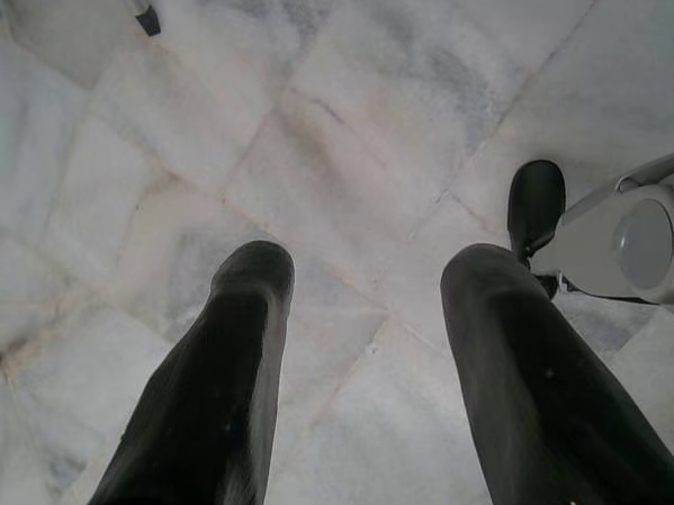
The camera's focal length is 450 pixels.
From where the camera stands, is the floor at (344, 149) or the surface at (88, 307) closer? floor at (344, 149)
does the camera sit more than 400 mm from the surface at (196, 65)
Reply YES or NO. YES
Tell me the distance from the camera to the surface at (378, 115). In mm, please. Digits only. 617
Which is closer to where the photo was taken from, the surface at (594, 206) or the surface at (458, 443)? surface at (594, 206)
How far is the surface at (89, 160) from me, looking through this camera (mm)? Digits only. 703
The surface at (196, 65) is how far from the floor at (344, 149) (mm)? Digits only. 251
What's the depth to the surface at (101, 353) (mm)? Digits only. 746
